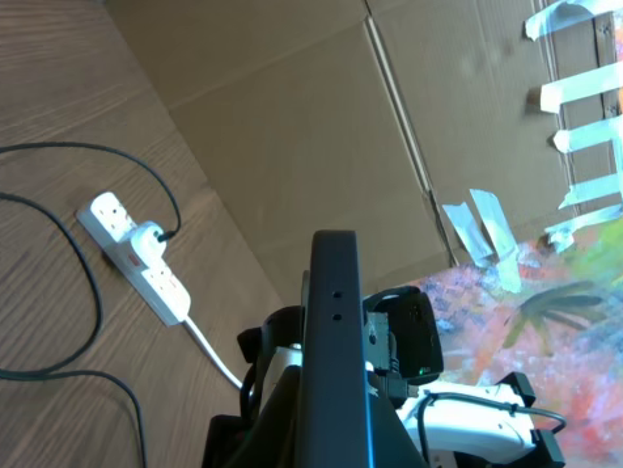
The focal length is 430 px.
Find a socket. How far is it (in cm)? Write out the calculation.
Location: (105, 218)
Edge pixels: (91, 201), (185, 319)
Apparent span = √((185 - 91)² + (319 - 201)²) = 151 px
Actual span ≈ 20.7 cm
Distance from the camera = focal length · actual span / apparent span = 430 · 20.7 / 151 = 58.9 cm
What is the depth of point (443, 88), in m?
0.851
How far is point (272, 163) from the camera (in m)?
0.917
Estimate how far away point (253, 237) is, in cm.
100.9
